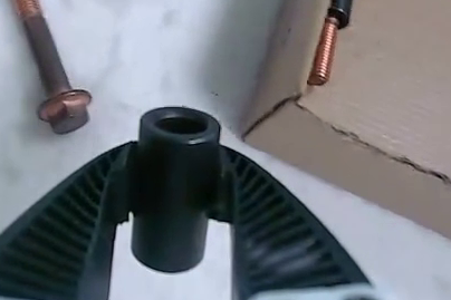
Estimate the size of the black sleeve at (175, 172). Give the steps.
Real size ~ 4.1 cm
Opposite edges: (175, 107), (175, 272)
Size in the image = 272 - 107 = 165 px
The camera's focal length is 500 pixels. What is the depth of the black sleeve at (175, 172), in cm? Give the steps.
Distance = focal length * real size / size in the image = 500 * 4.1 / 165 = 12.4 cm
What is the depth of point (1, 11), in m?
0.203
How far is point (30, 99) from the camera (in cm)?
19.2
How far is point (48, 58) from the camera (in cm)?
18.9
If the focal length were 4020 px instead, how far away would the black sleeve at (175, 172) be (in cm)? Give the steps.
Distance = focal length * real size / size in the image = 4020 * 4.1 / 165 = 99.9 cm
